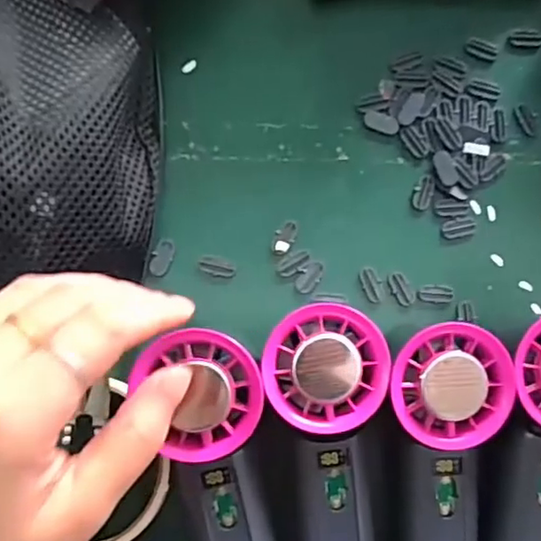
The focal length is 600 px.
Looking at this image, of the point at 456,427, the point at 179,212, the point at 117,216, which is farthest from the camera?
the point at 179,212

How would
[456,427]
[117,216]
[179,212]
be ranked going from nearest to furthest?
[456,427], [117,216], [179,212]

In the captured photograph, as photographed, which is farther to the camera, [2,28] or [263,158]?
[263,158]

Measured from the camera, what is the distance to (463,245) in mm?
327

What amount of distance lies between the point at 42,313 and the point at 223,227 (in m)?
0.146

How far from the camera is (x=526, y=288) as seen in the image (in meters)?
0.324

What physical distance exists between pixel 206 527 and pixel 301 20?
27.0cm

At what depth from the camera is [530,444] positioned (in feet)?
0.900

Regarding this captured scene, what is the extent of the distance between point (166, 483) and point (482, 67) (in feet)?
0.923

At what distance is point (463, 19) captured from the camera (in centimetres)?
34.4

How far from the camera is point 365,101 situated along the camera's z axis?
1.100 ft

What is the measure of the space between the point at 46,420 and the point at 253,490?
132mm

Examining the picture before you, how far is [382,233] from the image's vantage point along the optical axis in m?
0.326

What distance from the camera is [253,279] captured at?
32.1 cm

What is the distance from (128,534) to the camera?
0.951 ft

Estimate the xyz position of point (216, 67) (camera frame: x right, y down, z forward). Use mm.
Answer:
(-27, -108, 340)

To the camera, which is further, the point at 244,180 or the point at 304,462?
the point at 244,180

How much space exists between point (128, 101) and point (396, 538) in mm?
258

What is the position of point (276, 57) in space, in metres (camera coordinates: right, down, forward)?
(0.006, -0.116, 0.342)

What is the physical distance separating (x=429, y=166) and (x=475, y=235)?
0.149 feet

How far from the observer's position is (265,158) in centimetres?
33.2

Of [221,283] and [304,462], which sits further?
[221,283]

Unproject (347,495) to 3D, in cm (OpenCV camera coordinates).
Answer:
(3.7, 10.6, 27.3)
